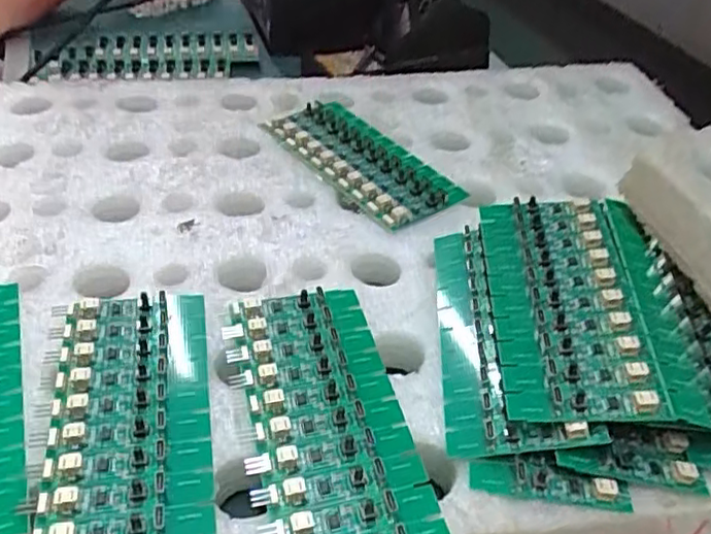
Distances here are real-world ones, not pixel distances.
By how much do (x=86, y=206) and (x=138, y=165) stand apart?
0.049 metres

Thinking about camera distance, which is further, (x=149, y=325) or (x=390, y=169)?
(x=390, y=169)

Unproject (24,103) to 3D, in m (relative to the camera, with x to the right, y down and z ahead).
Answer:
(-0.232, -0.114, 0.474)

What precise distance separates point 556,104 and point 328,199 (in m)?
0.203

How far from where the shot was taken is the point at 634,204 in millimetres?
348

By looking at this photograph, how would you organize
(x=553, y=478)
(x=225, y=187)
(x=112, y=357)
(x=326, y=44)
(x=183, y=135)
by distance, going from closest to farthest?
(x=553, y=478), (x=112, y=357), (x=225, y=187), (x=183, y=135), (x=326, y=44)

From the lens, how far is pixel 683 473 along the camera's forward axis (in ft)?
0.869

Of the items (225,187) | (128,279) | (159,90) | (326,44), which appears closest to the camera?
(128,279)

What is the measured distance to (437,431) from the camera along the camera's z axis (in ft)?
0.930

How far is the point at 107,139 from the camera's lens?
17.75 inches

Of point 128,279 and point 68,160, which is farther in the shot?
point 68,160

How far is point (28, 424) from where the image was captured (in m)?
0.270

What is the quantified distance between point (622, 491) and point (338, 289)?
0.157 meters

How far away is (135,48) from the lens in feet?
1.979

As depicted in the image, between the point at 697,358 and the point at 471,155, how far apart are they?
0.207 metres

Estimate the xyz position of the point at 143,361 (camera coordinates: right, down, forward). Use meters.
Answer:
(-0.093, 0.041, 0.298)

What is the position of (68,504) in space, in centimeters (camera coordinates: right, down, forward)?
(-10.4, 8.6, 24.6)

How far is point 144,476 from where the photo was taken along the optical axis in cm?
25.6

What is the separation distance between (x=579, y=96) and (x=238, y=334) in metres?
0.334

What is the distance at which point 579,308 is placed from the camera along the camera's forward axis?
30.5cm

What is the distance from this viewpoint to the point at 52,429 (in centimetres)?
26.6

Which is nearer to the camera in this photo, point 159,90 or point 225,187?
point 225,187

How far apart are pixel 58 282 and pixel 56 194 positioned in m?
0.076
